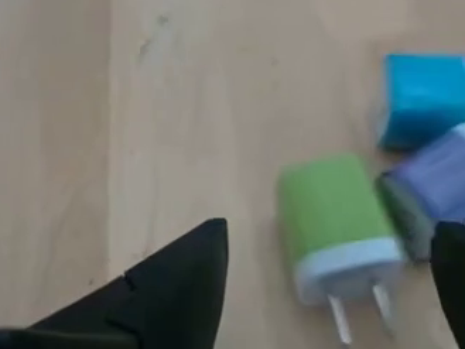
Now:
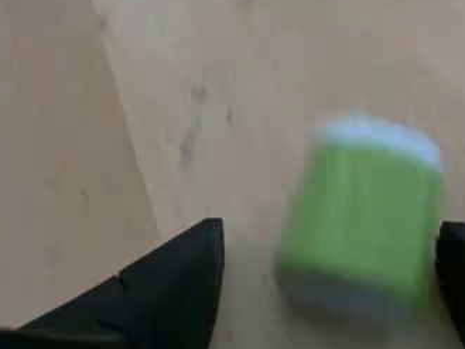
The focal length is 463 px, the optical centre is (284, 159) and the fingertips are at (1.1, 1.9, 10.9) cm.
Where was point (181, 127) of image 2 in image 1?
[144, 37]
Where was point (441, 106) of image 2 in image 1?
[323, 57]
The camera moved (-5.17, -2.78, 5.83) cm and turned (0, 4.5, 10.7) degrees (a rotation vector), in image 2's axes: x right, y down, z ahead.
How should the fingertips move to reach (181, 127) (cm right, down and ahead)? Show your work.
Match in image 1: (144, 37)
Lens distortion: small
With the camera's turn undone = (144, 37) rotated by (0, -4.5, -10.7) degrees = (82, 66)
Shift in x = 82 - 181 = -99 px
Pixels from centre = 82 - 284 = -202 px
Depth = (focal length * move right - pixels from centre * move ahead) / shift = (463 * (-5.17) - (-202) * 5.83) / (-99) = (-2393.71 - (-1177.66)) / (-99) = -1216.05 / (-99) = 12.3 cm
Right of the camera = (x - centre x) * depth / focal length = (181 - 284) * 12.3 / 463 = -2.7 cm
Down from the camera = (y - centre y) * depth / focal length = (127 - 159) * 12.3 / 463 = -0.9 cm
From the fingertips = (right, down, depth) - fingertips = (-2.7, -0.9, 12.3) - (1.1, 1.9, 10.9) = (-3.8, -2.8, 1.4) cm
Between the fingers? no
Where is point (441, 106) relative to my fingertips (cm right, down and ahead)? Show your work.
Match in image 1: (323, 57)
Lens distortion: small
With the camera's turn undone = (323, 57) rotated by (0, -4.5, -10.7) degrees = (267, 55)
Shift in x = 267 - 441 = -174 px
Pixels from centre = 267 - 284 = -17 px
Depth = (focal length * move right - pixels from centre * move ahead) / shift = (463 * (-5.17) - (-17) * 5.83) / (-174) = (-2393.71 - (-99.11)) / (-174) = -2294.6 / (-174) = 13.2 cm
Right of the camera = (x - centre x) * depth / focal length = (441 - 284) * 13.2 / 463 = 4.5 cm
Down from the camera = (y - centre y) * depth / focal length = (106 - 159) * 13.2 / 463 = -1.5 cm
From the fingertips = (right, down, depth) - fingertips = (4.5, -1.5, 13.2) - (1.1, 1.9, 10.9) = (3.4, -3.4, 2.3) cm
Between the fingers? no
